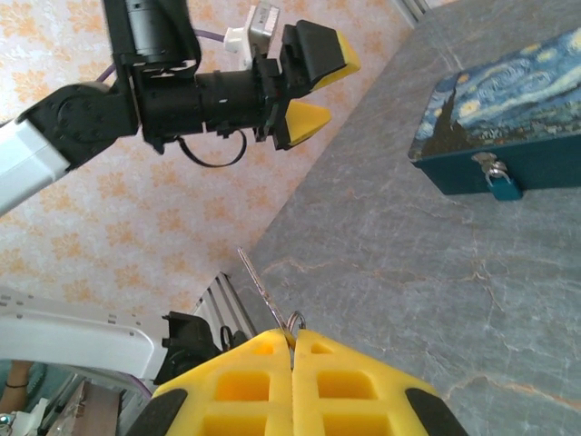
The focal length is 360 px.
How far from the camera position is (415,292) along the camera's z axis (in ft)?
1.275

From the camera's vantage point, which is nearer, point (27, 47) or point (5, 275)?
point (27, 47)

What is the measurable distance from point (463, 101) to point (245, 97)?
237 mm

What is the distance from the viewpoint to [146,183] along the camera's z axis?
0.677 metres

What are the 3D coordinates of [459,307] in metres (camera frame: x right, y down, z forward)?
(0.160, 0.090, 0.342)

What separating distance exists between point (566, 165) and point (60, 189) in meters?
0.723

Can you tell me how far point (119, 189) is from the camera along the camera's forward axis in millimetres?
660

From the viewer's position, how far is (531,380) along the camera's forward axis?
0.269m

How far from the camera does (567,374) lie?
256 millimetres

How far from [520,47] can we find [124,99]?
1.642 ft

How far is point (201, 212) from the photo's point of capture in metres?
0.734

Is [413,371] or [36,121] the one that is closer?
[36,121]

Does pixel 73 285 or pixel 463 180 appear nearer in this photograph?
pixel 463 180

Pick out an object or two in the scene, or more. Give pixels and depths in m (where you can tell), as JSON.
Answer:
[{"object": "padlock", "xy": [497, 181], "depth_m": 0.353}, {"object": "key", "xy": [256, 277]}]

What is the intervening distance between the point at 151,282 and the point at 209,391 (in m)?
0.731

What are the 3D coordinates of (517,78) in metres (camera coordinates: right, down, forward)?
(0.219, -0.133, 0.343)

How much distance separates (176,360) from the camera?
41.7 centimetres

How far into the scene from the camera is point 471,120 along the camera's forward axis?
1.180 feet
